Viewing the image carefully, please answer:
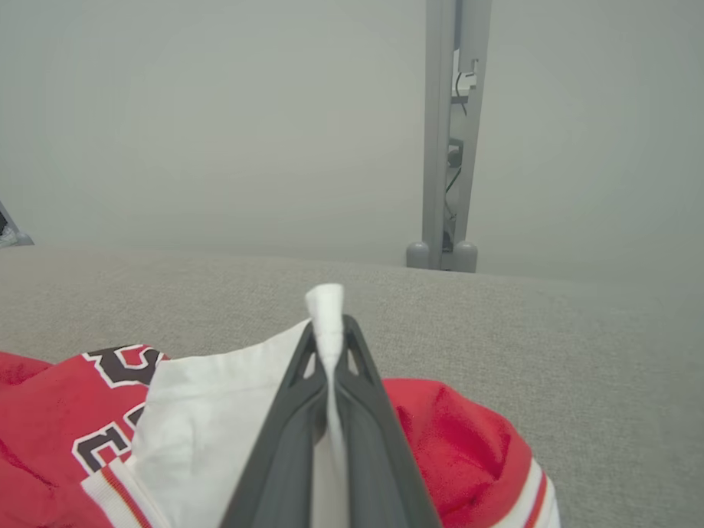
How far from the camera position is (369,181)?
62.6cm

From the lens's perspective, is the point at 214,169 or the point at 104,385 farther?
the point at 214,169

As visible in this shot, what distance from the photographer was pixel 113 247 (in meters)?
0.845

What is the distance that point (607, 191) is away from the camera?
1.801 ft

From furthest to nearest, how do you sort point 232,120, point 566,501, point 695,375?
point 232,120 → point 695,375 → point 566,501

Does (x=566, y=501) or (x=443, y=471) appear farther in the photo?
(x=566, y=501)

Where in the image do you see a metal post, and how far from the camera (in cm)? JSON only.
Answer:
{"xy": [440, 126], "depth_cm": 56.5}

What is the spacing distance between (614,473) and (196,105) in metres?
0.688

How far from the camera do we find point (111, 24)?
584mm

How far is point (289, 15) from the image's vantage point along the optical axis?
52.7 centimetres

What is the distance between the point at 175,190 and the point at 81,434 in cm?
63.7

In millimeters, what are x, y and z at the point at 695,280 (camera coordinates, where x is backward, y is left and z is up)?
(-580, -512, -25)

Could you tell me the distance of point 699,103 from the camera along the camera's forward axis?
1.542ft

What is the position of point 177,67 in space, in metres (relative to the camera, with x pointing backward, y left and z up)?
(-0.598, 0.275, 0.310)

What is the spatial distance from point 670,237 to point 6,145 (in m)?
1.220

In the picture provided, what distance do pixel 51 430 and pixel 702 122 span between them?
27.38 inches

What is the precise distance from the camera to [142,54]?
0.599 meters

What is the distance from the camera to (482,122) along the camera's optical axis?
1.800ft
